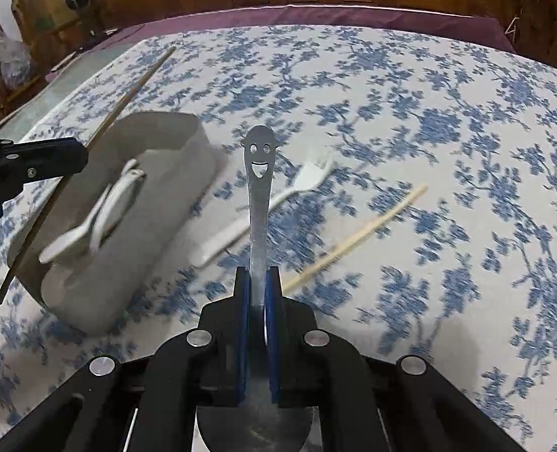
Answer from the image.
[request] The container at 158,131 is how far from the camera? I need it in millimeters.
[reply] 304 mm
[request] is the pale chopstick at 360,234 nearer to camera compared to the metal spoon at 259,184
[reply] No
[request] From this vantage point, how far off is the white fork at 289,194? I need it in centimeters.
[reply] 25.8 cm
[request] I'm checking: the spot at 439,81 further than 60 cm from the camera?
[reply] No
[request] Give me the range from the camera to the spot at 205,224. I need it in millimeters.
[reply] 255 mm
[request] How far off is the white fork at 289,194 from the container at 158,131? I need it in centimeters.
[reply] 16.3 cm
